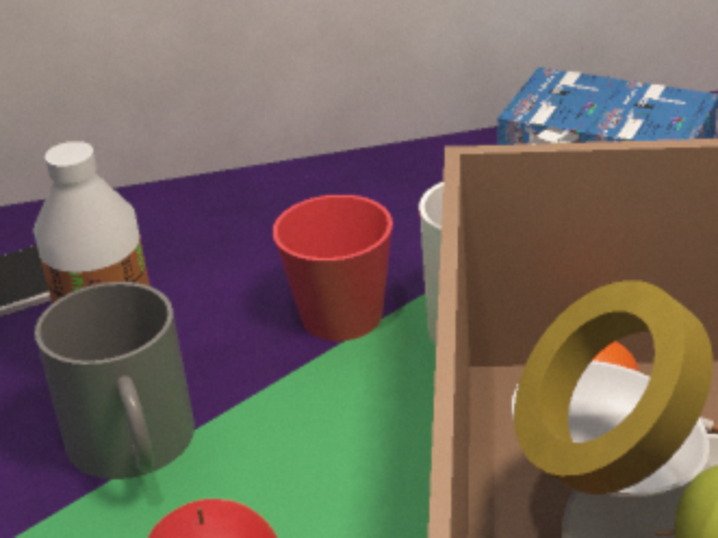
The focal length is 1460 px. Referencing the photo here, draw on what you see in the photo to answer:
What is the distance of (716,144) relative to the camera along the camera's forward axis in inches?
34.54

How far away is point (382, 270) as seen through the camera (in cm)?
100.6

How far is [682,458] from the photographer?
818mm

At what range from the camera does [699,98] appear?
1138mm

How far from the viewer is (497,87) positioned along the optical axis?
4.070ft

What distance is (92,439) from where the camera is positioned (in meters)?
0.911

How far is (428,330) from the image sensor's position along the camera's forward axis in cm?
102.5

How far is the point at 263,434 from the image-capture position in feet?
3.119
